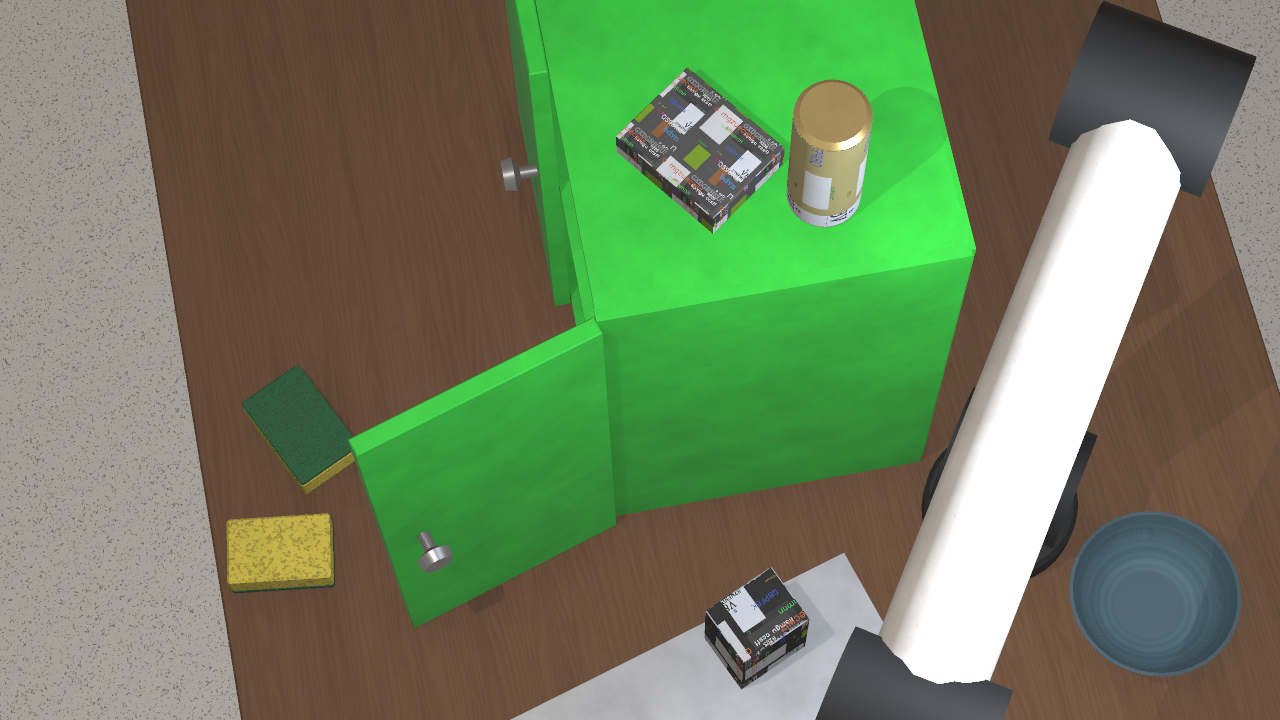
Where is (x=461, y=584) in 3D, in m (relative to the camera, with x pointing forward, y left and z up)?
(2.244, 0.148, -0.186)

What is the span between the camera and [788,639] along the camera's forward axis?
87.10 inches

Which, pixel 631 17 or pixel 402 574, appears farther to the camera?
pixel 402 574

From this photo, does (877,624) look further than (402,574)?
Yes

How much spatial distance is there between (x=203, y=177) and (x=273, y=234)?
0.087 m

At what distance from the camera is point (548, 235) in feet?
7.364

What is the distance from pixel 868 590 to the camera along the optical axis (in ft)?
7.531

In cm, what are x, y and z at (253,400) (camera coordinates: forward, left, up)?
(233.1, 33.2, -3.5)

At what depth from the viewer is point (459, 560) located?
7.171 feet

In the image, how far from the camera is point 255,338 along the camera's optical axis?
2.385m

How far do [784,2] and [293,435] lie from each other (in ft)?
2.016

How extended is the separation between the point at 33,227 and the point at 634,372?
1391 mm

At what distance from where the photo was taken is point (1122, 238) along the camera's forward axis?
1.746 meters

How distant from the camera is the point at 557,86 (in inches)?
77.46

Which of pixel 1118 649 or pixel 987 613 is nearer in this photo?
pixel 987 613

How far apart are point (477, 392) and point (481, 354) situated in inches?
19.47

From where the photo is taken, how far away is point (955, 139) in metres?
2.445
